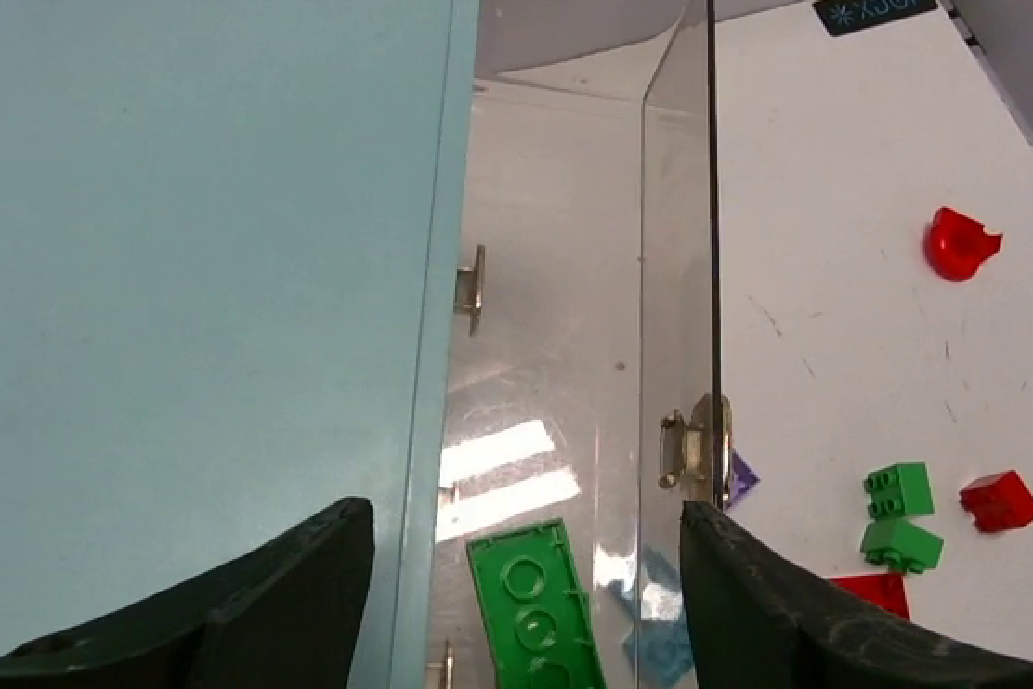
In normalised coordinates running from -1 at the right edge to +1 at the left edge, is the small green brick located at [900, 491]'s horizontal coordinate positive or negative?
A) positive
B) negative
B)
If the robot was trying to centre the small green brick located at [900, 491], did its aim overshoot to the left?
A) no
B) yes
B)
